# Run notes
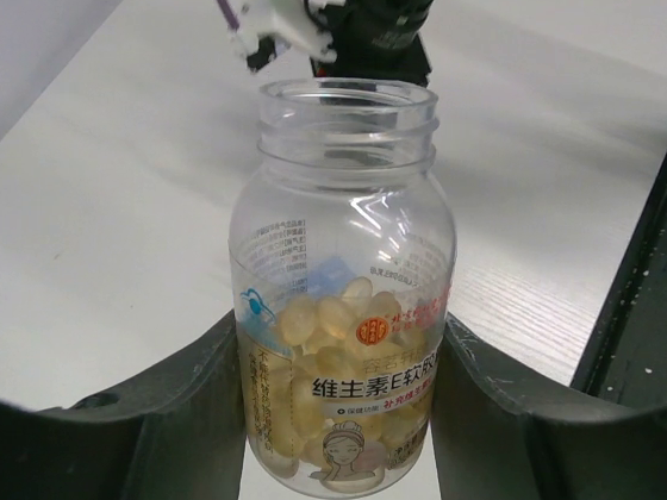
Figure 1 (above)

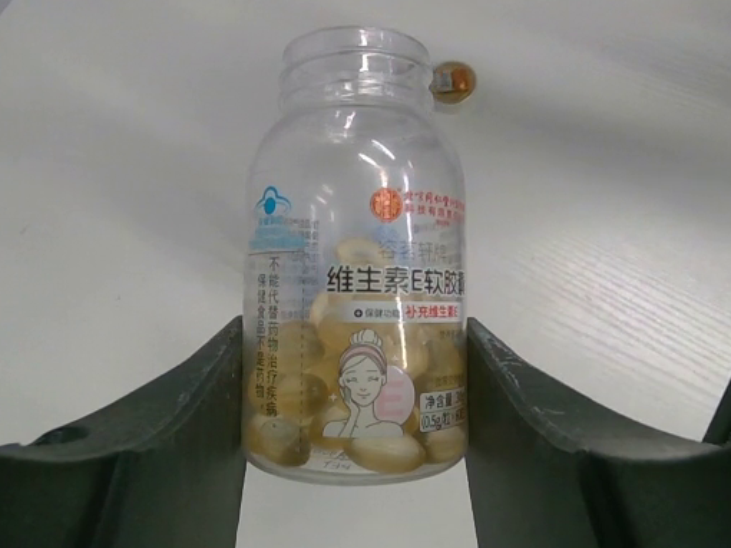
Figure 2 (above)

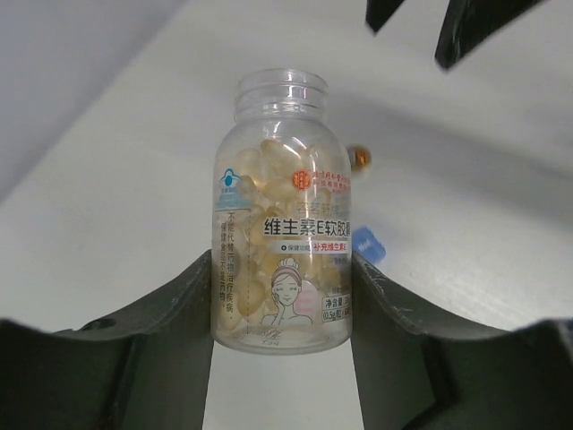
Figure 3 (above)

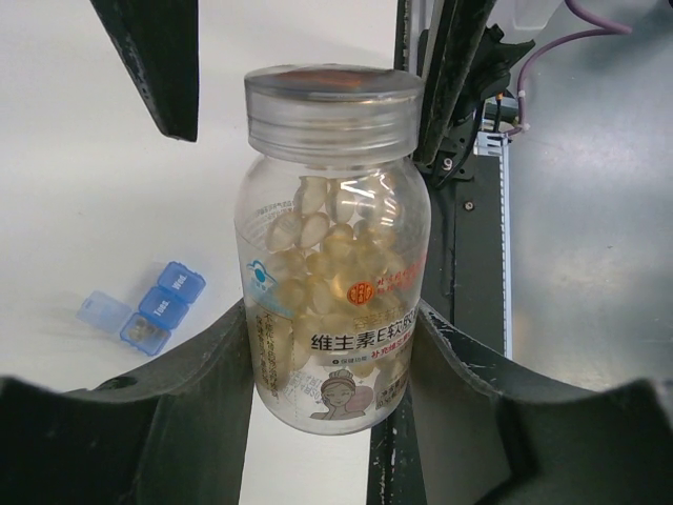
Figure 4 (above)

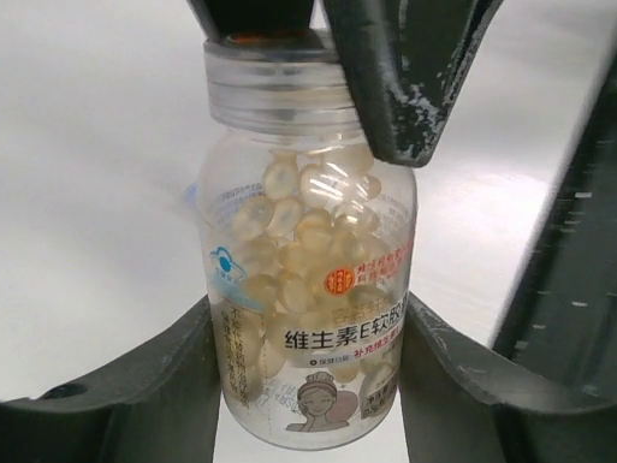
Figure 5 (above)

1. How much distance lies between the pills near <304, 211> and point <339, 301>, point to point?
2.1cm
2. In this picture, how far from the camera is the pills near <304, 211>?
9.1cm
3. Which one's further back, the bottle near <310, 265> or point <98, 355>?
point <98, 355>
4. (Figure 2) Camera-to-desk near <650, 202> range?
39.9cm
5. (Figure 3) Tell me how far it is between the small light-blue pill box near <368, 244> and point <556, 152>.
24.9cm
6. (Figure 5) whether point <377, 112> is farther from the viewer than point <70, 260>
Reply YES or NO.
NO
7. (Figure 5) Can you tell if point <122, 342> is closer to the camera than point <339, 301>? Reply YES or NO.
NO
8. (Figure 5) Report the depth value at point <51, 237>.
42.8cm
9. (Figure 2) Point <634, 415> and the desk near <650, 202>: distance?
15.0cm
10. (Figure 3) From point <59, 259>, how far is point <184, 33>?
41.6cm
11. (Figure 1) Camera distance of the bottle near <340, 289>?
9.1cm
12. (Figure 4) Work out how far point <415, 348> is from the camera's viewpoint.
12.3cm
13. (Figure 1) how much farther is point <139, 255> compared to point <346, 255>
41.9cm
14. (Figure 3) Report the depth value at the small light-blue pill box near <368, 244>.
37.1cm
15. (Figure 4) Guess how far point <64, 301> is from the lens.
39.1cm
